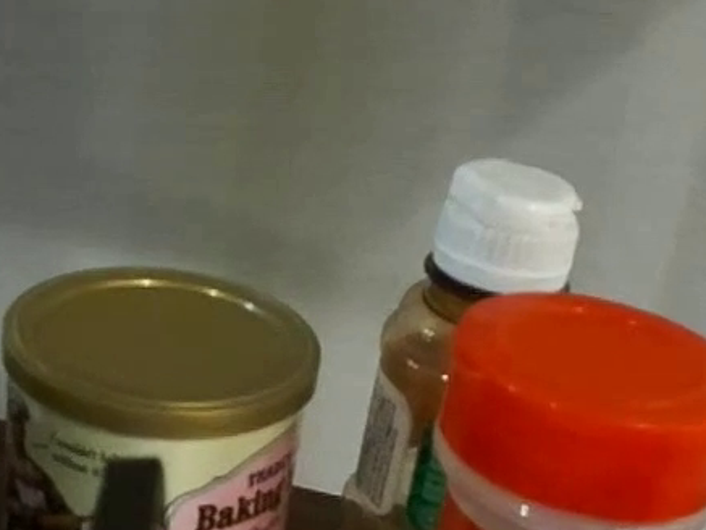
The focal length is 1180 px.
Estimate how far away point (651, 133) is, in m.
0.436
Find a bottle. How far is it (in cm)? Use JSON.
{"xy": [590, 424], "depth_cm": 19.1}
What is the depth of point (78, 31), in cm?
46.2
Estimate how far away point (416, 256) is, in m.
0.474
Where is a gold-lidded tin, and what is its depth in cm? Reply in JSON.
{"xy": [159, 356], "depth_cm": 25.1}
